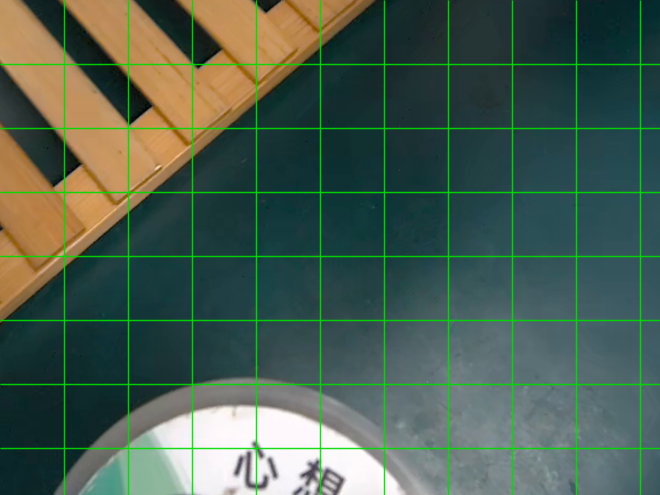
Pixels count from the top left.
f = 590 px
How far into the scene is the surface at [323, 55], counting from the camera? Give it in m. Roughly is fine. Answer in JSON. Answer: {"estimate_m": 0.22}
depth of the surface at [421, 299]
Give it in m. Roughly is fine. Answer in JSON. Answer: {"estimate_m": 0.21}
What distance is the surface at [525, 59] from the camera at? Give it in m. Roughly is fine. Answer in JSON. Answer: {"estimate_m": 0.24}
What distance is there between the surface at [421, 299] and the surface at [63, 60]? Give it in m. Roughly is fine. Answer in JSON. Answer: {"estimate_m": 0.14}
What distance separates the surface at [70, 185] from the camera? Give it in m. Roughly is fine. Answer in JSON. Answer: {"estimate_m": 0.18}
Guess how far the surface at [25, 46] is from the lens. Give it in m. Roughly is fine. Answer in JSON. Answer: {"estimate_m": 0.18}
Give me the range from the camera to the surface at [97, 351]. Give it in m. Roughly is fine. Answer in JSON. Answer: {"estimate_m": 0.18}
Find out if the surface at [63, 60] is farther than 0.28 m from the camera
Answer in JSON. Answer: {"estimate": false}
